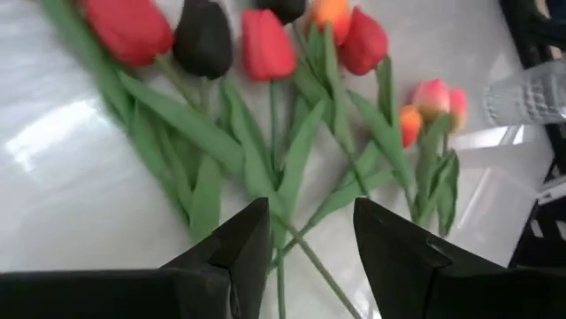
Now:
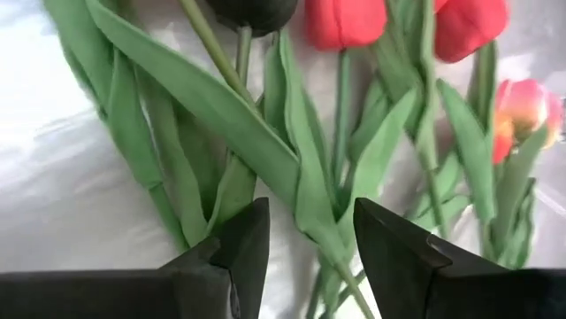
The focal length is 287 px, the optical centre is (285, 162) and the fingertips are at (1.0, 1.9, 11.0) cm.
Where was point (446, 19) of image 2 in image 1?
[347, 48]
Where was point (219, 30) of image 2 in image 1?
[188, 78]
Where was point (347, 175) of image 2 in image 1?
[283, 160]
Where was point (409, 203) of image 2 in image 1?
[342, 178]
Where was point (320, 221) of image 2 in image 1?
[263, 188]
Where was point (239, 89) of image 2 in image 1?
[203, 113]
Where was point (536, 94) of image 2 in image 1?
[440, 89]
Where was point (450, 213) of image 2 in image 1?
[375, 184]
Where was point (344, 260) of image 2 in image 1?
[284, 215]
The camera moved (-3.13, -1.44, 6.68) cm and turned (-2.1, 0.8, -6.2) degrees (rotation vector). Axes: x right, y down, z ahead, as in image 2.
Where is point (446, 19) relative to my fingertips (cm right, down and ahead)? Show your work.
Same point in image 1: (347, 48)
Lens distortion: small
Corrected for the turn = (347, 48) rotated by (2.1, -0.8, 6.2) degrees = (356, 43)
Shift in x = 356 − 446 = -90 px
Pixels from centre = 356 − 285 = 71 px
Depth = (focal length × move right − pixels from centre × move ahead) ÷ shift = (287 × (-3.13) − 71 × 6.68) ÷ (-90) = (-898.31 − 474.28) ÷ (-90) = -1372.59 ÷ (-90) = 15.3 cm
Right of the camera = (x − centre x) × depth ÷ focal length = (446 − 285) × 15.3 ÷ 287 = 8.6 cm
Down from the camera = (y − centre y) × depth ÷ focal length = (19 − 162) × 15.3 ÷ 287 = -7.6 cm
Offset = (right, down, depth) − fingertips = (8.6, -7.6, 15.3) − (1.0, 1.9, 11.0) = (7.6, -9.5, 4.3) cm
Between the fingers? no
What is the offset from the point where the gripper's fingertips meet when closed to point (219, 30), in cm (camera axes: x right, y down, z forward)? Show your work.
Same point in image 1: (188, 78)
Lens distortion: small
Corrected for the turn = (188, 78) rotated by (2.1, -0.8, 6.2) degrees = (193, 56)
Shift in x = 193 − 219 = -26 px
Pixels from centre = 193 − 285 = -92 px
Depth = (focal length × move right − pixels from centre × move ahead) ÷ shift = (287 × (-3.13) − (-92) × 6.68) ÷ (-26) = (-898.31 − (-614.56)) ÷ (-26) = -283.75 ÷ (-26) = 10.9 cm
Right of the camera = (x − centre x) × depth ÷ focal length = (219 − 285) × 10.9 ÷ 287 = -2.5 cm
Down from the camera = (y − centre y) × depth ÷ focal length = (30 − 162) × 10.9 ÷ 287 = -5.0 cm
Offset = (right, down, depth) − fingertips = (-2.5, -5.0, 10.9) − (1.0, 1.9, 11.0) = (-3.5, -6.9, -0.1) cm
Between the fingers? no
